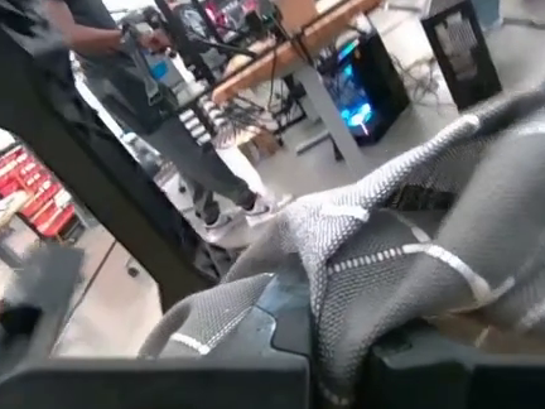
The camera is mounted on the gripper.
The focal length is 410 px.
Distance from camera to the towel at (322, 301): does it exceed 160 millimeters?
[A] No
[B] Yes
A
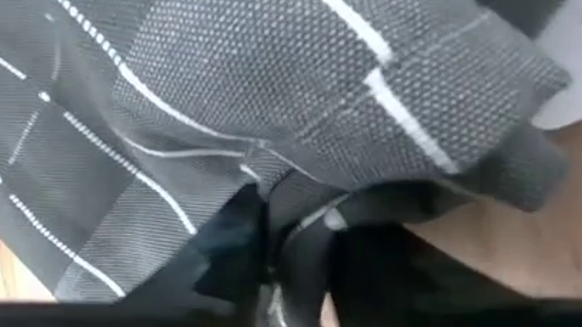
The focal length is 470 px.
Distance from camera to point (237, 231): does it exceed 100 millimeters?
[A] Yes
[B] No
B
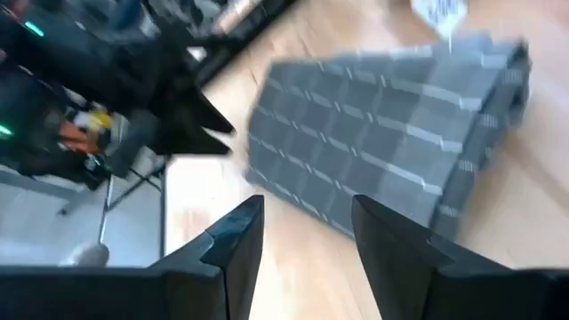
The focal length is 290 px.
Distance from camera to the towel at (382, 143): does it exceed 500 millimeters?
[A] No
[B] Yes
A
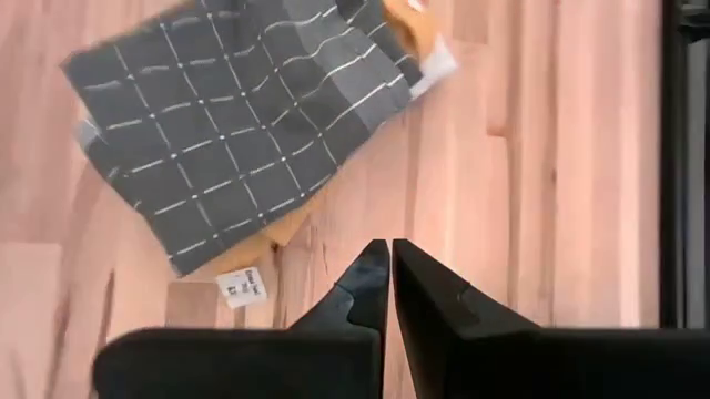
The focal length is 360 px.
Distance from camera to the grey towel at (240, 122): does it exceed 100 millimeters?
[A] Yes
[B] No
A
